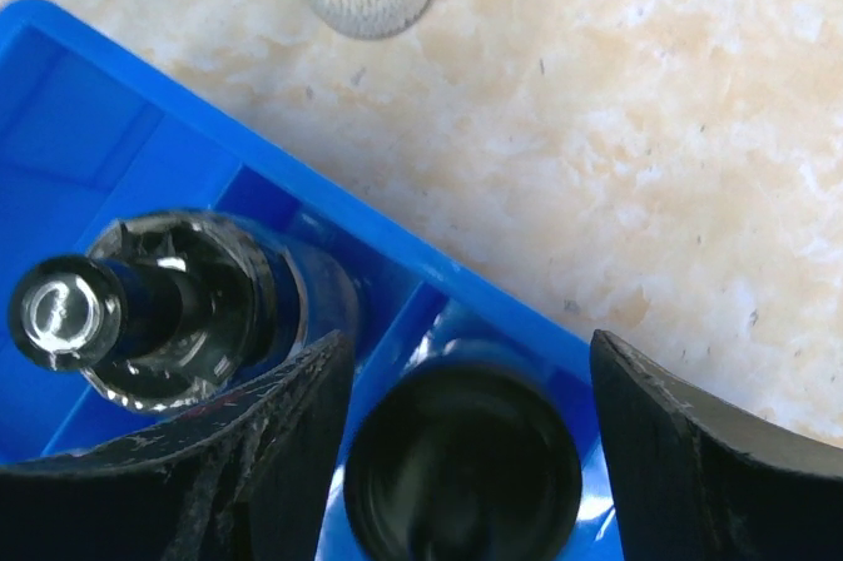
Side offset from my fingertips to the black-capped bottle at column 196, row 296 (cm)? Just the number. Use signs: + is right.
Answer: -7.0
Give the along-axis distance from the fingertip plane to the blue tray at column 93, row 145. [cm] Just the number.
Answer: 11.3
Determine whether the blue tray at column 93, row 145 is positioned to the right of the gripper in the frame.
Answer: no
